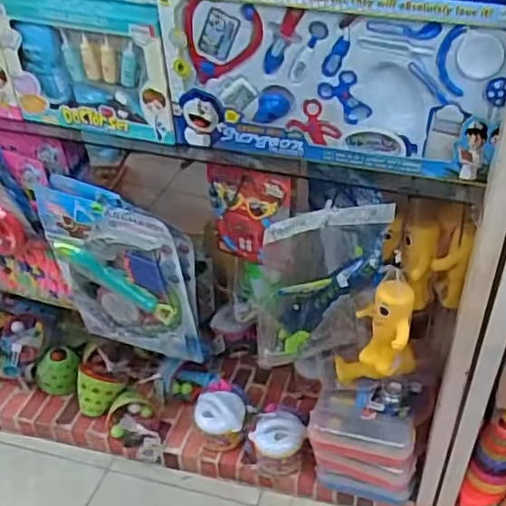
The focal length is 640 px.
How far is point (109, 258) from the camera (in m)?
1.225
